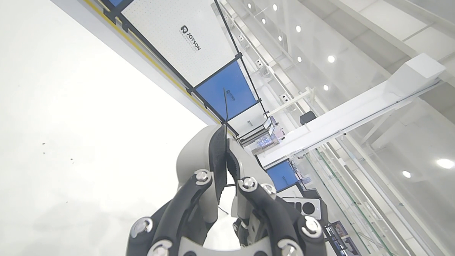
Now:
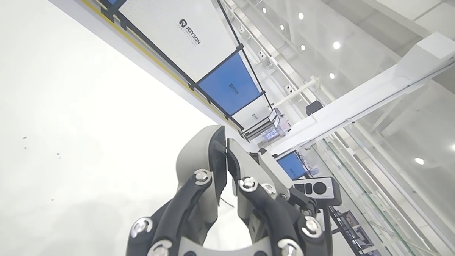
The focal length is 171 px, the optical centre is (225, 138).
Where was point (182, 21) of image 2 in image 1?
[184, 27]
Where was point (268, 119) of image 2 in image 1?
[263, 126]
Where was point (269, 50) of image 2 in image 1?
[266, 59]
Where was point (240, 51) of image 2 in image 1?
[238, 59]
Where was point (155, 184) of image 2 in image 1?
[156, 189]
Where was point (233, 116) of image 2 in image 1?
[229, 122]
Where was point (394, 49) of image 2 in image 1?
[384, 66]
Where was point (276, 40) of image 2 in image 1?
[274, 50]
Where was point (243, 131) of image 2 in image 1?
[238, 137]
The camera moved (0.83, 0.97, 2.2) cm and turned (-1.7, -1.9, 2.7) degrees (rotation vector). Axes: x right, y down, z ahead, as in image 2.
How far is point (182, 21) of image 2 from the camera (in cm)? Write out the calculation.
Same point in image 1: (184, 27)
Lens distortion: small
With the camera's turn undone = (184, 27) rotated by (1.7, 1.9, -2.7) degrees = (184, 23)
Disparity in x = 184 - 182 = 2 px, too small to triangulate
Depth by eye ~ 182.1 cm
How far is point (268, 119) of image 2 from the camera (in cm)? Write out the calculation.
Same point in image 1: (263, 126)
Lens distortion: small
With the camera's turn undone = (263, 126) rotated by (1.7, 1.9, -2.7) degrees = (268, 119)
Disparity in x = 268 - 268 = 0 px, too small to triangulate
Depth by eye ~ 331.2 cm
